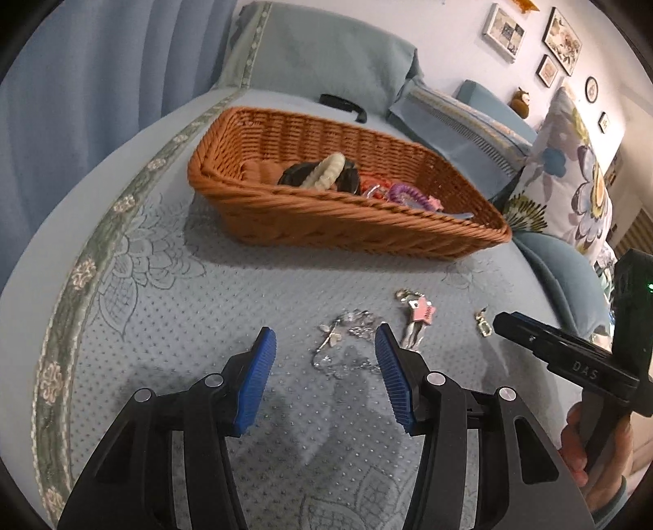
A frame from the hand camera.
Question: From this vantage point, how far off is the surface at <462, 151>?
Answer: 57.2 centimeters

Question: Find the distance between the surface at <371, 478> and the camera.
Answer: 9.4 centimeters

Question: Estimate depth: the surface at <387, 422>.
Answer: 11.8 centimeters

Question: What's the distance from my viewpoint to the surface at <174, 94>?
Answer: 49.1 centimeters

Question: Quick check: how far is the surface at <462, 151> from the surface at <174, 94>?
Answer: 84.5 centimeters

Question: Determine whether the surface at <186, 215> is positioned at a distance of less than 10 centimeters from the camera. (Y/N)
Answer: N

